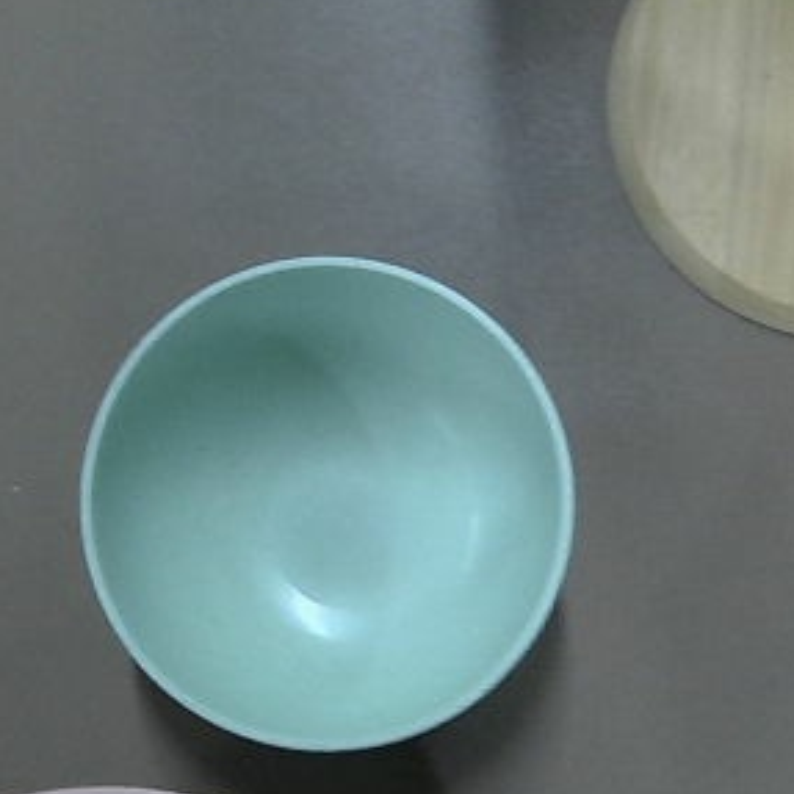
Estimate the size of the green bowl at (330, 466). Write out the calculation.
True span ≈ 13.5 cm
Edge pixels: (326, 258), (326, 748)
Span in the image = 748 − 258 = 490 px
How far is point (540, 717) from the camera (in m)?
0.397
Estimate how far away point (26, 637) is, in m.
0.411
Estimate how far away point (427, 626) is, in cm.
39.0
